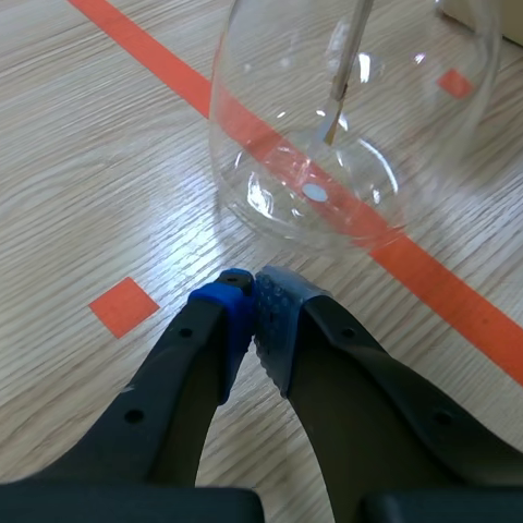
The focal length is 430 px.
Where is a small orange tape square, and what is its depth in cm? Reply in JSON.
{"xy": [126, 306], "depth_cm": 16.5}
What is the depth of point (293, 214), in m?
0.188
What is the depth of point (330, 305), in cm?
10.0
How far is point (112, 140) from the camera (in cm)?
21.3
